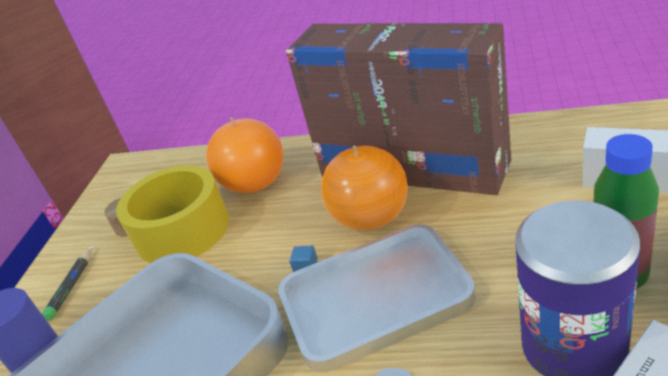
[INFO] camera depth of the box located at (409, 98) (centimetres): 57.5
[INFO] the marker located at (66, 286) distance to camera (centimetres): 62.2
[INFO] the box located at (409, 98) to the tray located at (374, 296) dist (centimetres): 17.9
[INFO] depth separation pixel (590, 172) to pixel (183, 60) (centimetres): 220.6
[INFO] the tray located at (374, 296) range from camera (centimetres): 53.2
